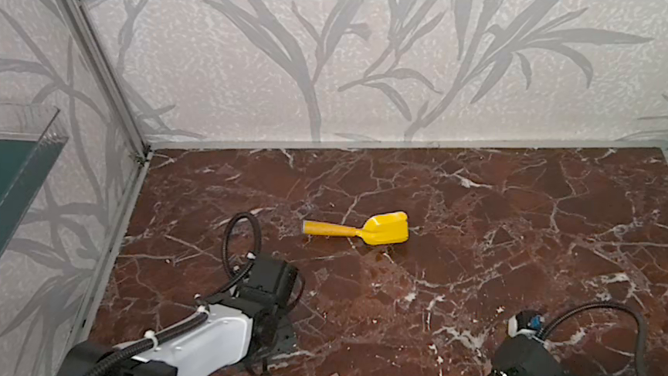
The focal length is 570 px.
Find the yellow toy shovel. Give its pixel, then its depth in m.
(385, 227), 1.102 m
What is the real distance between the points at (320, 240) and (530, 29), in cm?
56.6
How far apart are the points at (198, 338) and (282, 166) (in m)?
0.672
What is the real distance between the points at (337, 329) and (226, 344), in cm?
35.9
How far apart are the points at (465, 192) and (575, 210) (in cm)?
22.0
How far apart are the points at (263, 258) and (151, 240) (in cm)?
42.4
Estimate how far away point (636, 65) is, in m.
1.138
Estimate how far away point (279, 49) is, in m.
1.095
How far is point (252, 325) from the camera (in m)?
0.669
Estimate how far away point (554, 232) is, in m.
1.095
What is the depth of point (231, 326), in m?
0.628
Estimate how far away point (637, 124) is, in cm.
125.5
